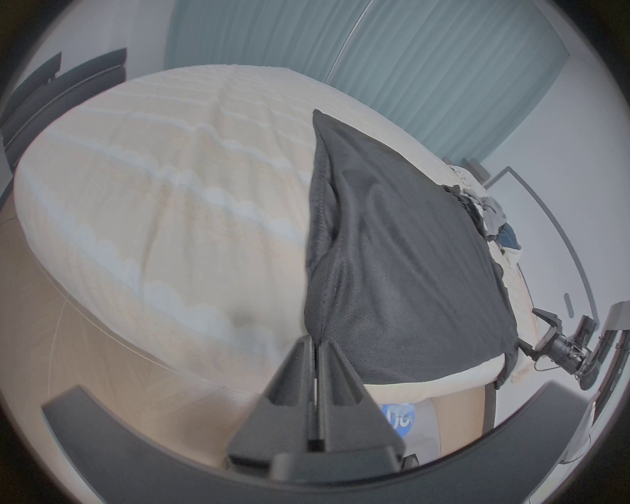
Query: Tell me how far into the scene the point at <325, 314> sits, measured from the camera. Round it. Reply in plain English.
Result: The point at <325, 314> appears at a camera distance of 10 centimeters.
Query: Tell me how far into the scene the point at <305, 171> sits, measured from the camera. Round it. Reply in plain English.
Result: The point at <305, 171> appears at a camera distance of 17 centimeters.
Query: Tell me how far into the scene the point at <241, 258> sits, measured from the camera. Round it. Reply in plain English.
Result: The point at <241, 258> appears at a camera distance of 10 centimeters.
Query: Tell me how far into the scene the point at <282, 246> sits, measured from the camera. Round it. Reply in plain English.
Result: The point at <282, 246> appears at a camera distance of 12 centimeters.
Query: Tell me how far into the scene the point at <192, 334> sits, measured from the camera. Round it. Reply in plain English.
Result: The point at <192, 334> appears at a camera distance of 7 centimeters.
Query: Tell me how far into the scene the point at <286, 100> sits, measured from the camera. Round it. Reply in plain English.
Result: The point at <286, 100> appears at a camera distance of 29 centimeters.
